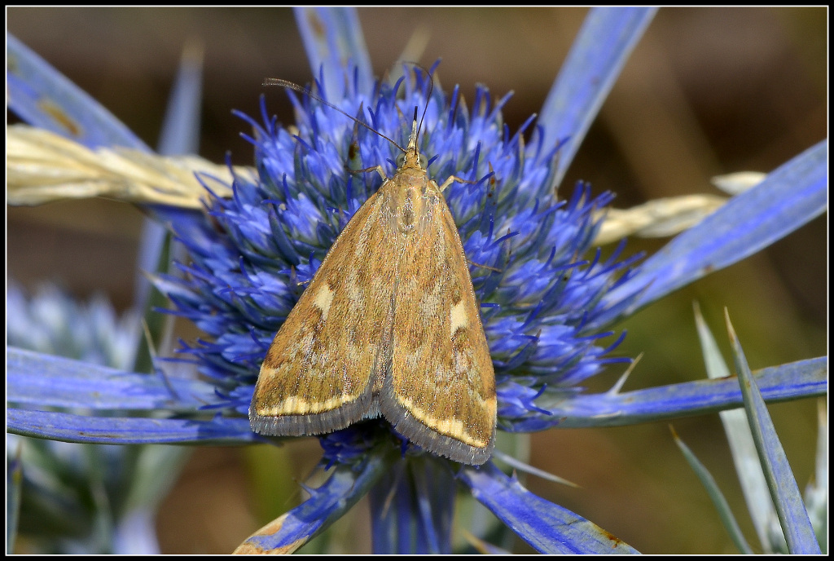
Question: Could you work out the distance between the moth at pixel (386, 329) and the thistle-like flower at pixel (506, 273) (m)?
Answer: 0.006 metres

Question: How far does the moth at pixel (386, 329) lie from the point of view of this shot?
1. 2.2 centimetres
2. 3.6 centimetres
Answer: 2.

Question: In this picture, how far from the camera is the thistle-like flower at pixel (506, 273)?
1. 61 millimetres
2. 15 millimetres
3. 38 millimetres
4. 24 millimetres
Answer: 3.

